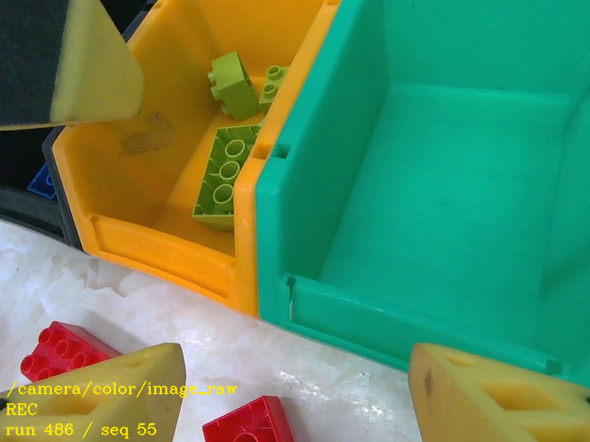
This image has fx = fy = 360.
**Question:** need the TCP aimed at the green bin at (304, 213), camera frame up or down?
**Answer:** up

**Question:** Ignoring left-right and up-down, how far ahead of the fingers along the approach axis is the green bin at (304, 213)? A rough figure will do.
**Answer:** around 7 cm

